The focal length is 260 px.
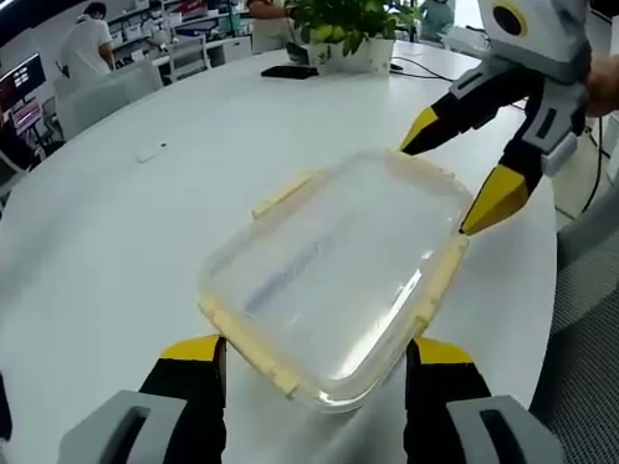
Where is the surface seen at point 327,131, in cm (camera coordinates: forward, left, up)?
(37.8, -2.7, 15.2)

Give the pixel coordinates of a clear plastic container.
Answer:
[334, 270]

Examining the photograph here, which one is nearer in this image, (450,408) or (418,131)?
(450,408)

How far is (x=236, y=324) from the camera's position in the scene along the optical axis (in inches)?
4.26

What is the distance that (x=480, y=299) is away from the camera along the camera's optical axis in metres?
0.18

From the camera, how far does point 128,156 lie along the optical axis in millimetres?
393

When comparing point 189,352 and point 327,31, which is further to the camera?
point 327,31

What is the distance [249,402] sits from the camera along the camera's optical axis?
5.60 inches

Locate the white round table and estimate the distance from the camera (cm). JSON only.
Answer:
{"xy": [112, 248], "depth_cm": 23.9}

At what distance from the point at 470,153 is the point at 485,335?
28.3cm

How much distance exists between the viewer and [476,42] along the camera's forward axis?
2.00 meters

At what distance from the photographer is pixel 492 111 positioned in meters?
0.16

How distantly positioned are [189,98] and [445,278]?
719mm

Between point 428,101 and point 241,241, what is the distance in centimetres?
53.0

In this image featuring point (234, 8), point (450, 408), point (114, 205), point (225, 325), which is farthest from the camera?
point (234, 8)

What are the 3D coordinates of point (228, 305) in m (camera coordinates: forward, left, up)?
(0.118, 0.039, -0.035)

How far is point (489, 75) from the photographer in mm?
137

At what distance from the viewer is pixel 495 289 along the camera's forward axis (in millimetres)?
183

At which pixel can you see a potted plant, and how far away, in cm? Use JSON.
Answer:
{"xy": [347, 16], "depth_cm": 50.7}

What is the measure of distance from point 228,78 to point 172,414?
86.0 cm
